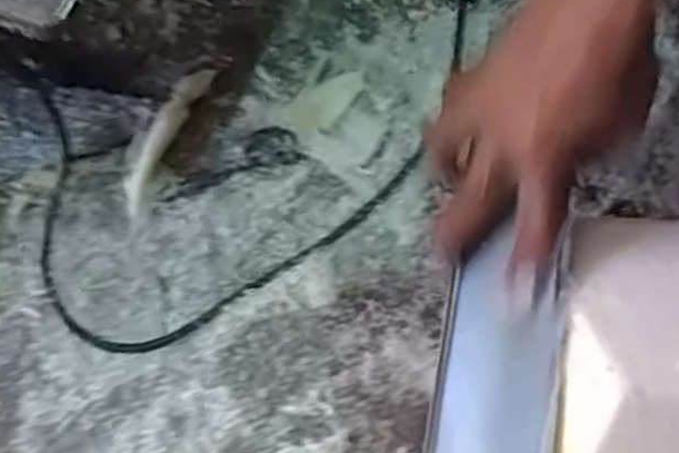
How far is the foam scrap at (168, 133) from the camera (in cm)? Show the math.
Edge pixels: (207, 68), (129, 217)
True size ≈ 11.6 cm
Apparent size = √((207 - 129)² + (217 - 68)²) = 168 px
Focal length ≈ 750 px
Distance = focal length × true size / apparent size = 750 × 11.6 / 168 = 51.8 cm
